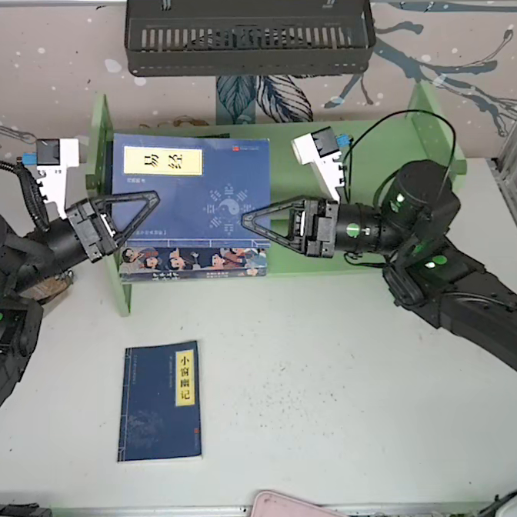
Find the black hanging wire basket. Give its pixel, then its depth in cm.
(169, 34), 95.3 cm
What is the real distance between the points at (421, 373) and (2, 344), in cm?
69.1
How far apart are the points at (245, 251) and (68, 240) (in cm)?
36.2
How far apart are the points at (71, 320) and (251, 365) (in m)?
0.327
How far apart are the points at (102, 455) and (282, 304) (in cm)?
38.6
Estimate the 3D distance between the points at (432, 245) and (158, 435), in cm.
49.9
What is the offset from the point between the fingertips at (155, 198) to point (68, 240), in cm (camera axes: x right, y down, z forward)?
-8.9, 4.7, -5.0
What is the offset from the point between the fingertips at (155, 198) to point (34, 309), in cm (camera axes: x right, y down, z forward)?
-12.1, 12.0, -6.7
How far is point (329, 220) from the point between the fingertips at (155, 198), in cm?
20.2
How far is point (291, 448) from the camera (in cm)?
84.7
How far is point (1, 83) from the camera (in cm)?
110.9
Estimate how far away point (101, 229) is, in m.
0.617
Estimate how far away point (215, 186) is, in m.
0.659
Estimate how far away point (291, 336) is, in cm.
97.2
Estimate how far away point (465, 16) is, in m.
1.003
